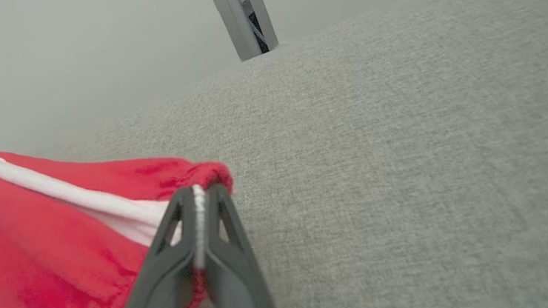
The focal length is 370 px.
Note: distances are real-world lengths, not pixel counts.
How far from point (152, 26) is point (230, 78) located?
331 millimetres

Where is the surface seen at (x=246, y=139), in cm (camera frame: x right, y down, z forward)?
(-1.5, -0.8, 20.6)

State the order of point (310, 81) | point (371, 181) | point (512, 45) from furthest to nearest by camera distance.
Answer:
point (310, 81)
point (512, 45)
point (371, 181)

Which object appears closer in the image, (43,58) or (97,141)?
(97,141)

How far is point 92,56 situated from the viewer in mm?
565

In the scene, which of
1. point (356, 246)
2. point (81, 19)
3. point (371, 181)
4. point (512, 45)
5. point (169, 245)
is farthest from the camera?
point (81, 19)

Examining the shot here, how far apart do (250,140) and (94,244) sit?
0.099 metres

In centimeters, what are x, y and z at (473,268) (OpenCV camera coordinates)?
(5.8, 3.4, 12.1)

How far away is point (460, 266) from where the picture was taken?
12.2 cm

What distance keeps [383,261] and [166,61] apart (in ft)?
1.757

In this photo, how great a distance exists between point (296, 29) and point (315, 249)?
500 millimetres

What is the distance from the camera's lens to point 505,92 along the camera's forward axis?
174mm

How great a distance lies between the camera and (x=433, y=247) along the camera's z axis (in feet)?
0.422

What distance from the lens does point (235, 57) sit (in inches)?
23.40

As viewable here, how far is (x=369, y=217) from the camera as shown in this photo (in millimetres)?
144

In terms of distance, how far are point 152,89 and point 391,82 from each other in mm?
489

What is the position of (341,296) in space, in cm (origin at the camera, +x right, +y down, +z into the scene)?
(2.1, 4.6, 12.4)

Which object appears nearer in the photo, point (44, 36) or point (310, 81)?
point (310, 81)

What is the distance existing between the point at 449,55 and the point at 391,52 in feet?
0.109

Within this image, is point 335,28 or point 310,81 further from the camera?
point 335,28

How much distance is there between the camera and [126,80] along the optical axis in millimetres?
596

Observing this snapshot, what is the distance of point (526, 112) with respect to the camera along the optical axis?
0.530 ft

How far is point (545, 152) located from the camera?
0.145 m
